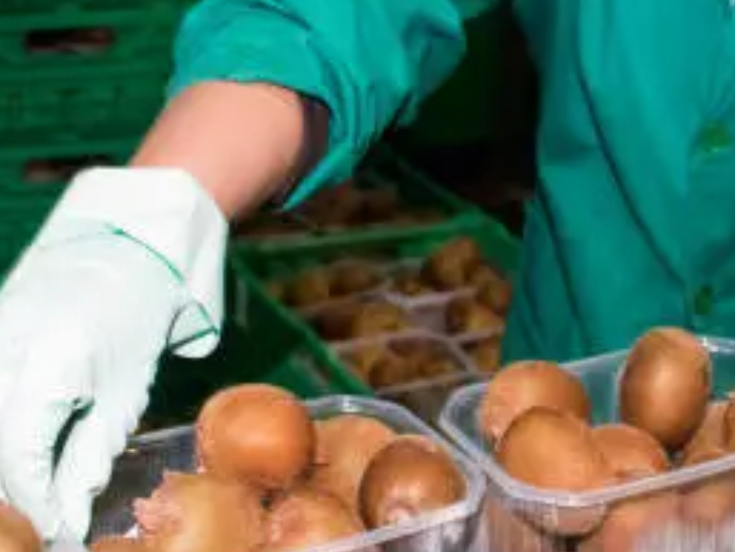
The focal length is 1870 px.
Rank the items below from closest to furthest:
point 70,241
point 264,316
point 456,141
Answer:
point 70,241 < point 264,316 < point 456,141

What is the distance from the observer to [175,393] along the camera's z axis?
331 centimetres

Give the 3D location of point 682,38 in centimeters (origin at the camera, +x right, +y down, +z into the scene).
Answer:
(29, -22, 174)

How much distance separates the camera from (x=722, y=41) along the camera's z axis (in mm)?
1725

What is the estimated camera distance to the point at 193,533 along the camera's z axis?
102 centimetres

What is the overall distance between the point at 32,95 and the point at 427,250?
79cm

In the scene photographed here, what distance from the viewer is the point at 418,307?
10.5ft

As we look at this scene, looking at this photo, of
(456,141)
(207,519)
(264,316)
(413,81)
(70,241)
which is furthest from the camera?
(456,141)

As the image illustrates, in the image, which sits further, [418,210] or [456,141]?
[456,141]

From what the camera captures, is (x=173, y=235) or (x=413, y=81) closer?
(x=173, y=235)

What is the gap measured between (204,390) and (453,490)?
222 cm

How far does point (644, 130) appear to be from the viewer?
176 centimetres

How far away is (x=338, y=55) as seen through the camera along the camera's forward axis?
4.81ft

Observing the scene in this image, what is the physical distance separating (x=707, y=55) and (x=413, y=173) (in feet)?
6.69

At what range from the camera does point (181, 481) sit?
1061 mm

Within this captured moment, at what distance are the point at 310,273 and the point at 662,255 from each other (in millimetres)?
1495

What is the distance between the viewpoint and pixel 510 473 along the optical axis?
3.66 ft

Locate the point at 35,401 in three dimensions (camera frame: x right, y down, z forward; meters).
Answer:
(-0.21, 0.08, 1.15)

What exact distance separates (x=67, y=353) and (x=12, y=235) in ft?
7.32

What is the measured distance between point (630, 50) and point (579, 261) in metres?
0.23

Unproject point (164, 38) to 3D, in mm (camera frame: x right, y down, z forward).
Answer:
(-365, -427, 3354)

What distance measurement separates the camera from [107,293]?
1.21m

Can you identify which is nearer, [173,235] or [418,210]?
[173,235]
